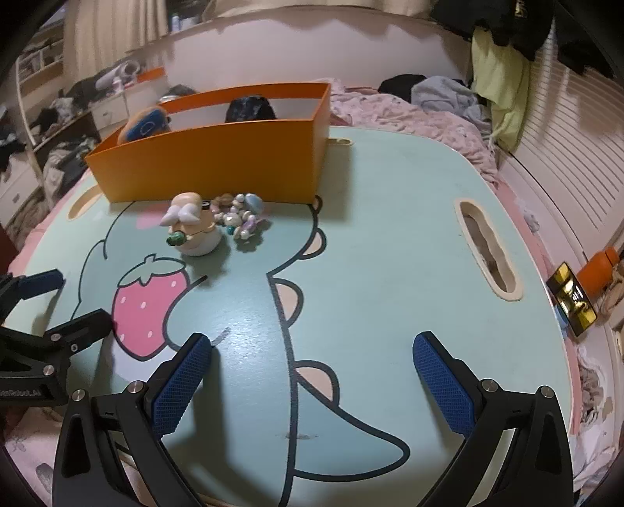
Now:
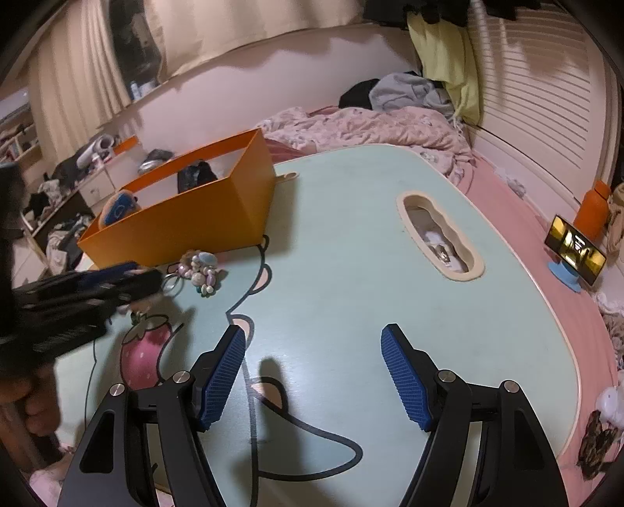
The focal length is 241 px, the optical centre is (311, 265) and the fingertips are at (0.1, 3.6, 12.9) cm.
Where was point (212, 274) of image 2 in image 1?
[254, 221]
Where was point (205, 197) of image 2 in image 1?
[268, 133]
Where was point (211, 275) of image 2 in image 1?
[252, 222]
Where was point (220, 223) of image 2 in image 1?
[278, 167]
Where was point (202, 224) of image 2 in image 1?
[255, 163]
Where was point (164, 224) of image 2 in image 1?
[202, 153]
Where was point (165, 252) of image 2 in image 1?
[196, 186]
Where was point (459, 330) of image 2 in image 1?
[501, 345]
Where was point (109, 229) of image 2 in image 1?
[129, 146]
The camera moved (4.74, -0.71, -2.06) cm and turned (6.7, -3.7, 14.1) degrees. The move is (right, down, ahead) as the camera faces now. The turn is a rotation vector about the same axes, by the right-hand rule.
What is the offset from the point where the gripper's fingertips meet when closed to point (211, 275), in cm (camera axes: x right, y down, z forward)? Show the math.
Match in image 1: (252, 222)
Lens distortion: too large to triangulate
Depth: about 18.0 cm
Right of the camera: about -8.0 cm
Down from the camera: about 0.8 cm
From the fingertips = (right, down, depth) - fingertips = (-8.0, 0.8, 18.0) - (0.1, 3.6, 12.9) = (-8.1, -2.8, 5.1) cm
Would closing now pinch that exact spot? no
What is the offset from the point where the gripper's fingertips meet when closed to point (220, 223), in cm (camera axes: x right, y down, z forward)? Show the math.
Match in image 1: (278, 167)
Lens distortion: small
Without the rotation = (278, 167) rotated by (-6.7, 3.7, -14.1) degrees = (276, 207)
Shift in x = 276 - 220 = 56 px
Pixels from centre = 276 - 311 = -35 px
Depth = (focal length * move right - pixels from centre * move ahead) / shift = (241 * 4.74 - (-35) * (-2.06)) / 56 = (1142.34 - 72.1) / 56 = 1070.24 / 56 = 19.1 cm
Right of the camera: about -7.7 cm
Down from the camera: about -3.6 cm
From the fingertips = (right, down, depth) - fingertips = (-7.7, -3.6, 19.1) - (0.1, 3.6, 12.9) = (-7.8, -7.2, 6.2) cm
Would closing now pinch that exact spot? no
